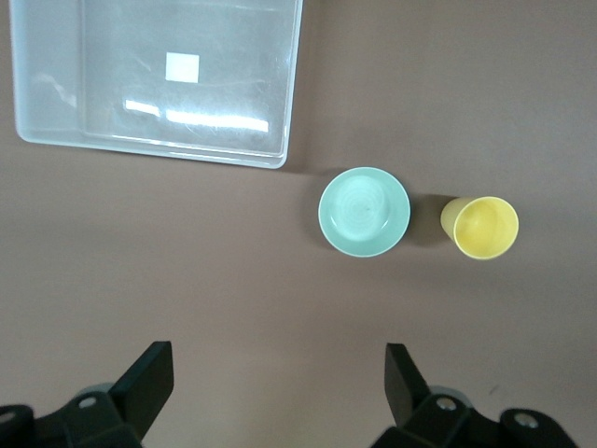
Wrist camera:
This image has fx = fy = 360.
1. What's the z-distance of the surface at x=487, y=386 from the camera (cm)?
56.2 cm.
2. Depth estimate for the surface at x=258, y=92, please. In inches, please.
19.4 in.
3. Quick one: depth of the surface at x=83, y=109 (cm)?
50.6 cm.
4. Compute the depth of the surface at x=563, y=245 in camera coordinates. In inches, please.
20.3 in.
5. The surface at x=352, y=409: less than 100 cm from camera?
Yes.
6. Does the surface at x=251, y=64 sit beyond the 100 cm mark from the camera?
No.
